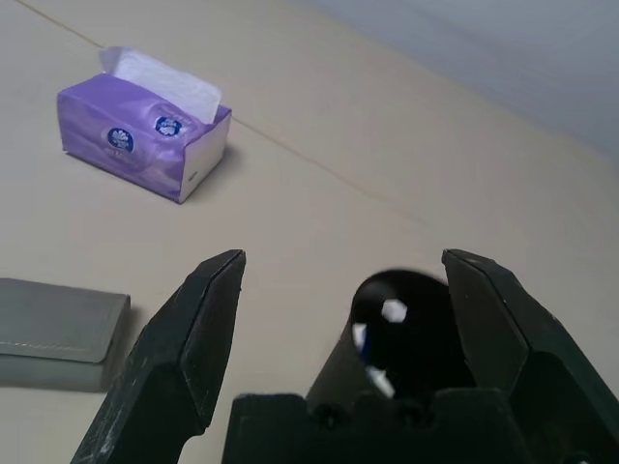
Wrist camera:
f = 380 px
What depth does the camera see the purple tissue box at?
The distance from the camera to the purple tissue box is 31.4 centimetres.
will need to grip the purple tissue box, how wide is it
The true width of the purple tissue box is 8.1 centimetres.
